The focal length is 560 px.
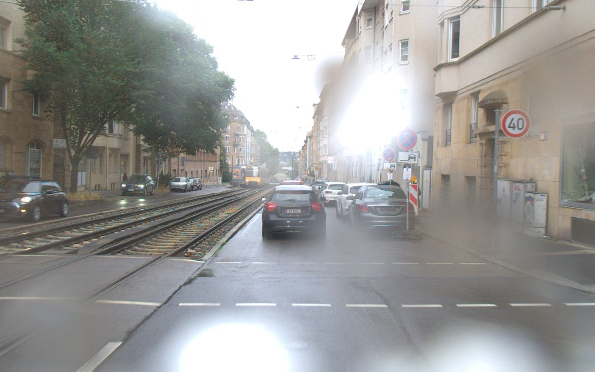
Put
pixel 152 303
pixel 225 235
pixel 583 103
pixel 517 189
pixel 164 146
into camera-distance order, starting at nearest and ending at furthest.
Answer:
pixel 152 303 → pixel 583 103 → pixel 517 189 → pixel 225 235 → pixel 164 146

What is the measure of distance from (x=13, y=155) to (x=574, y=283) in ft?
108

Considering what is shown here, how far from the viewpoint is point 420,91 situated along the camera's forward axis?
31301 millimetres

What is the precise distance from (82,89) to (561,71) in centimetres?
2366

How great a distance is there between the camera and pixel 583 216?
12.6 m

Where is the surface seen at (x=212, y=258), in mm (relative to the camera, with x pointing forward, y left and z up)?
(11299, 1704, -1383)

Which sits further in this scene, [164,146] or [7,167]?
[164,146]

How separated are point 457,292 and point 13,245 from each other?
10902 mm

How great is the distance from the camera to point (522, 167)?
1609cm

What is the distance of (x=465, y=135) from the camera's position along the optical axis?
21440 mm

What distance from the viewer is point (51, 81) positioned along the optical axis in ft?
93.1

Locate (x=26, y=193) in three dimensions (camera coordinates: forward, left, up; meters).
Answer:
(19.95, 9.51, -0.26)

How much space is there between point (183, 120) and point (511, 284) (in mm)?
46325

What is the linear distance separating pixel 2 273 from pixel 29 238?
695 cm

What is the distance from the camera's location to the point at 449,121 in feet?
80.7

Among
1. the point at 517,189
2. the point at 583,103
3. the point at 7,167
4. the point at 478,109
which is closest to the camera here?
the point at 583,103

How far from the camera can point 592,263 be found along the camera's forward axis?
395 inches

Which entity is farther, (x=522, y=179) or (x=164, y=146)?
(x=164, y=146)

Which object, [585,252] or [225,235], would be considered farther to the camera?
[225,235]

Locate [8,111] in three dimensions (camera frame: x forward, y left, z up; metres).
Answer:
(32.59, 16.53, 4.10)

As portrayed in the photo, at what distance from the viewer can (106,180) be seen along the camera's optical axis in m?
50.0

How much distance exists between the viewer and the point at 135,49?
102 ft

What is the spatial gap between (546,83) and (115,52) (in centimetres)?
2229
